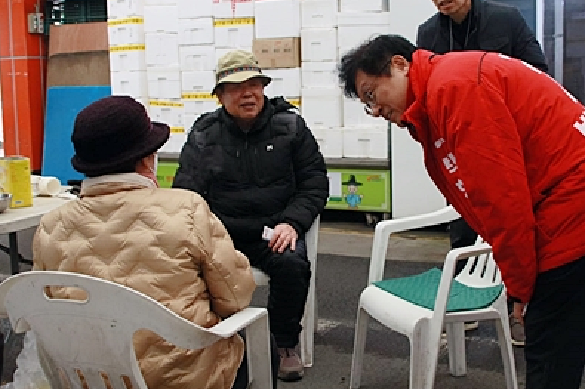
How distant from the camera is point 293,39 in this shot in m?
6.34

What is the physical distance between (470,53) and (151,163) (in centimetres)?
94

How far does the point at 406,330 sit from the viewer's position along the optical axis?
278 cm

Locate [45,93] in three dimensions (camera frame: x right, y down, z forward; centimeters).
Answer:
(-307, -125, 948)

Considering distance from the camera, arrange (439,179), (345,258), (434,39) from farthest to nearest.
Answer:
(345,258)
(434,39)
(439,179)

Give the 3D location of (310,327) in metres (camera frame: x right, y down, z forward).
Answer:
(0.08, 0.62, 3.55)

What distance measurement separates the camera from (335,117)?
6.33 metres

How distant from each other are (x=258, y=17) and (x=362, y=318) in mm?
3899

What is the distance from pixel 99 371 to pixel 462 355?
1910mm

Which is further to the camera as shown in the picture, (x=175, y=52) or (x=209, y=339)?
(x=175, y=52)

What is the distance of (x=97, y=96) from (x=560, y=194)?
23.4 feet

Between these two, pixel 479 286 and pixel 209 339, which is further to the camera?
pixel 479 286

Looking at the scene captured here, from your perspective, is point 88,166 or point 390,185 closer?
point 88,166

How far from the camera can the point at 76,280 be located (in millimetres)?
1805

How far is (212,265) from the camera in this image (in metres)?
2.01

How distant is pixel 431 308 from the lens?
279 cm

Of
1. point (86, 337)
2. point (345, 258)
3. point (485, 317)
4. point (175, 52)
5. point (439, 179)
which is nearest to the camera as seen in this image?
point (86, 337)

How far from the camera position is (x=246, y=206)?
3.42 metres

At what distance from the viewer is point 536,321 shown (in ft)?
7.05

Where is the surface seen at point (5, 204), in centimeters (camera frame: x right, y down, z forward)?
(-113, 4, 301)

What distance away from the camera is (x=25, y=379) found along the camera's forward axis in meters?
3.14

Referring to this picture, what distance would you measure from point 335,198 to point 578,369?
4509 mm

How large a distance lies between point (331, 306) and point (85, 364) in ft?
8.80
